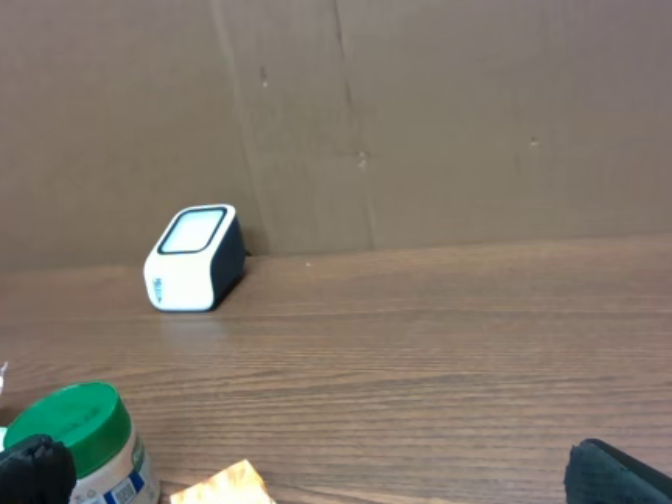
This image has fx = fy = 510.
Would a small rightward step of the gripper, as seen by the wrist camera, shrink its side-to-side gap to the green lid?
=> no
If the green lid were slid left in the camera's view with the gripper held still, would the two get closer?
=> no
